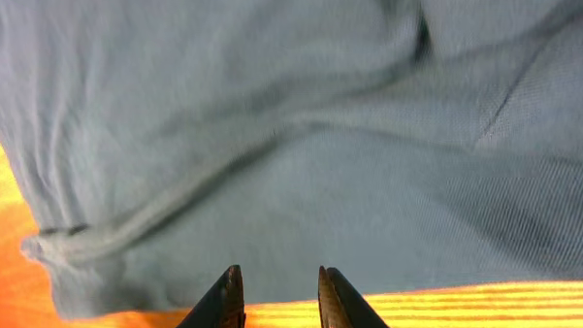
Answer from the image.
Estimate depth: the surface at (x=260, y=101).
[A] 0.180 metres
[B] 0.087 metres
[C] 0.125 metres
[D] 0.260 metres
A
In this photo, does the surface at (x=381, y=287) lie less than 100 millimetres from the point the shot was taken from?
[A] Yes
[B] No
B
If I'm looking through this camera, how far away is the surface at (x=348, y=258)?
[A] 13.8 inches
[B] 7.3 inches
B
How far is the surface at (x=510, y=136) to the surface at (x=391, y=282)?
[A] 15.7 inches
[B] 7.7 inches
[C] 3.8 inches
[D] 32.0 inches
C
